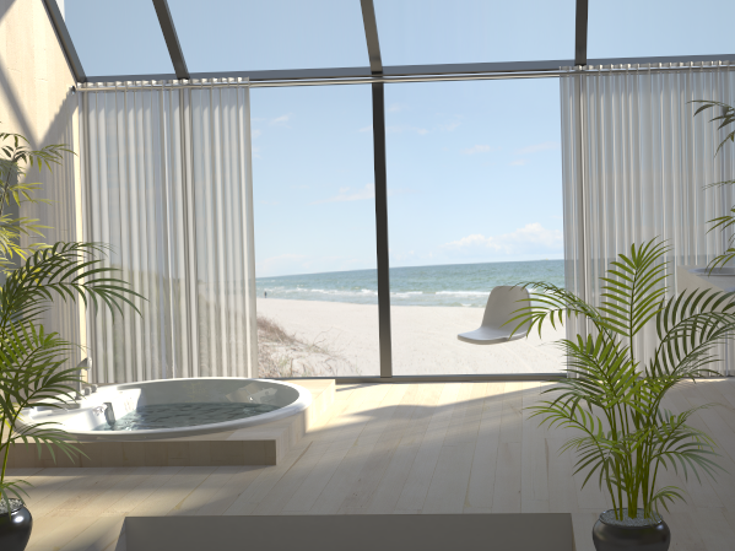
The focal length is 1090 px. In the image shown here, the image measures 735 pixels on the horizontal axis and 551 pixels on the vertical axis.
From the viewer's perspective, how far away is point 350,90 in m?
17.4

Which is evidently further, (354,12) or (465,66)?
(354,12)

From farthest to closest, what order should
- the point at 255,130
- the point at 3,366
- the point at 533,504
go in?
the point at 255,130
the point at 533,504
the point at 3,366

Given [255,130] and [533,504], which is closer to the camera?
[533,504]

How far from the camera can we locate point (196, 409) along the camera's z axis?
675 cm

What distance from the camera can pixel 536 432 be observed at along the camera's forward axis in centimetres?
581

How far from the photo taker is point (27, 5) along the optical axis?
6861 mm

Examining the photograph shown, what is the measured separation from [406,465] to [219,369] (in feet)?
8.58

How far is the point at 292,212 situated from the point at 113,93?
393 inches

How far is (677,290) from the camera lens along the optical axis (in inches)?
273

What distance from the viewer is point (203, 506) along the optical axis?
474 cm

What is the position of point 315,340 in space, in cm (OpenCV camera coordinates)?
(-81, 104, 1768)

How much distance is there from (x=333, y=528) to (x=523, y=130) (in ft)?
44.2

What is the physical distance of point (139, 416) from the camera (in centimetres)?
661

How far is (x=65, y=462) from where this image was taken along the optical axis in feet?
18.1

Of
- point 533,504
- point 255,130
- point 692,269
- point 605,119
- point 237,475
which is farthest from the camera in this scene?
point 255,130

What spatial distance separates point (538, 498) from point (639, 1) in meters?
13.7

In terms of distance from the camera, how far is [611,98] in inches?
275

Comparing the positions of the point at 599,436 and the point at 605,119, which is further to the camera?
the point at 605,119

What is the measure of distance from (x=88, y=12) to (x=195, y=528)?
13.0 m

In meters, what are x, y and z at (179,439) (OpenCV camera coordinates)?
(-0.91, 0.80, 5.45)

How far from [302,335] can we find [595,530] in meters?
14.2

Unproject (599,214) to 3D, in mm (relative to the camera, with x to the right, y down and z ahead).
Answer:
(1540, -406, 7113)
